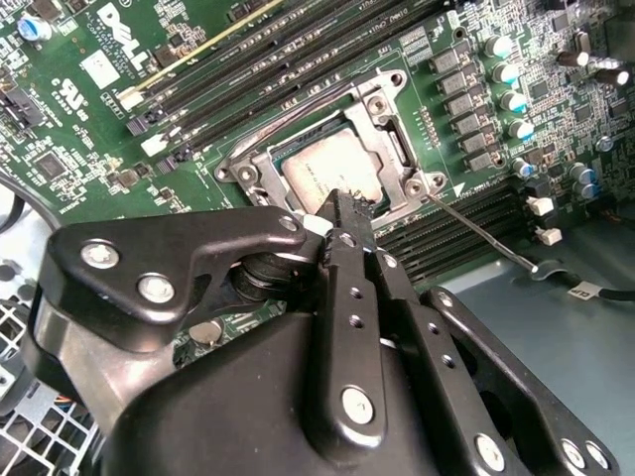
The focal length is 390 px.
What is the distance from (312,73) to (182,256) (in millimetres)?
124

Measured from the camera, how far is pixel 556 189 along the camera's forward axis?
0.21 m

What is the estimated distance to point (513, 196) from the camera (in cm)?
20.4

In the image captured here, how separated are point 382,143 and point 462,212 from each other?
0.06 m

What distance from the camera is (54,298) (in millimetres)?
70

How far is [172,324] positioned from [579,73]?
20.6cm

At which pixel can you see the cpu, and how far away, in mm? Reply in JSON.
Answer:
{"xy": [332, 170], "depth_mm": 192}

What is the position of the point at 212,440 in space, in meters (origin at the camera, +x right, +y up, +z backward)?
(-0.015, -0.030, -0.056)

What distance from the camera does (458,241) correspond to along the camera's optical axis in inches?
8.69

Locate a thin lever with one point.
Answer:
(485, 234)

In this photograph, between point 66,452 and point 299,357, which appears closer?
point 299,357

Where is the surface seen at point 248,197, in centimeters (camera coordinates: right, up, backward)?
(-3.5, 2.0, -20.1)

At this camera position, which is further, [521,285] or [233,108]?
[521,285]

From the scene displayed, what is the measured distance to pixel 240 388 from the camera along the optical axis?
0.07 m

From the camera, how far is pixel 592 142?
0.20m

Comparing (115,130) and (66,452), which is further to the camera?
(66,452)

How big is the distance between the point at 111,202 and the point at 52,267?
152 millimetres

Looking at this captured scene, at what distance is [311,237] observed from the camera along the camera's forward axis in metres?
0.12

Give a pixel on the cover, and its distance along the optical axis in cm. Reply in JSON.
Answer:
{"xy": [392, 149], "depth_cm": 18.9}

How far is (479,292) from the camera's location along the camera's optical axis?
22.5 cm
